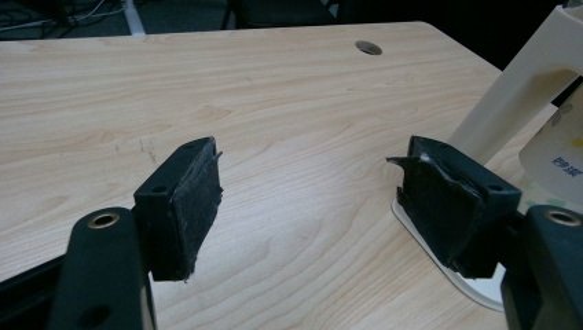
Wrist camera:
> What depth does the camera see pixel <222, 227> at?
24.2 cm.
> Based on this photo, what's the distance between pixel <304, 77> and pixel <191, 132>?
18.5 cm.
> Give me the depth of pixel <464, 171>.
8.1 cm.
